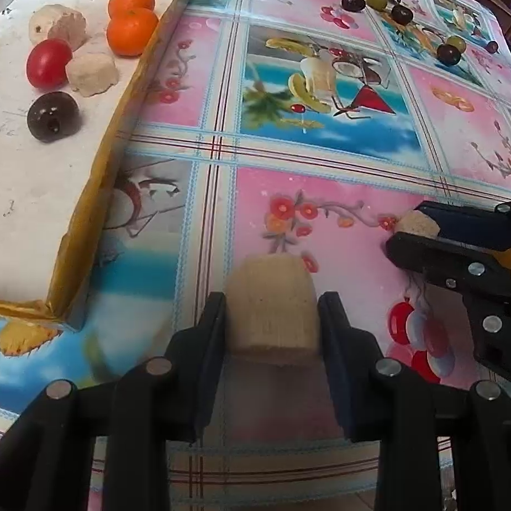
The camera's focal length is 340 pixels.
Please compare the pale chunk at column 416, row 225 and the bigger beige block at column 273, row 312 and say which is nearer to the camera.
the bigger beige block

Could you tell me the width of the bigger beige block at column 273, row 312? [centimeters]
Roughly 3 cm.

